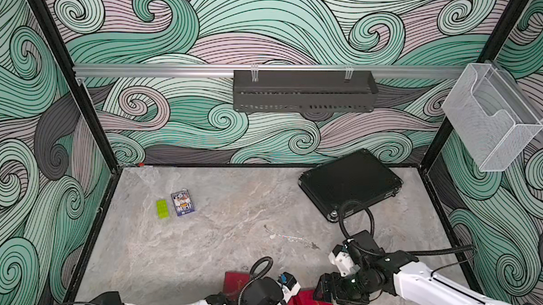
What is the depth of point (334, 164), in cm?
116.6
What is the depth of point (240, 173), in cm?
122.0
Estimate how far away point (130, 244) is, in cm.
102.4
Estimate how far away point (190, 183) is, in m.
1.19
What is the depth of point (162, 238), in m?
1.04
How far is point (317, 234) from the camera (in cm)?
104.5
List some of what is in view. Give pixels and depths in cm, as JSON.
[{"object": "small card pack", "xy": [183, 202], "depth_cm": 110.4}, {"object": "green small block", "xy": [163, 210], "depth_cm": 108.7}, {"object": "black flat case", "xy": [348, 180], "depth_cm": 112.2}]
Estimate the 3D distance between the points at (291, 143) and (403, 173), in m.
0.43
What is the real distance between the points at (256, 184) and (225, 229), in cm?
21.7
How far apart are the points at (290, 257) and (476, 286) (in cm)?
56.6
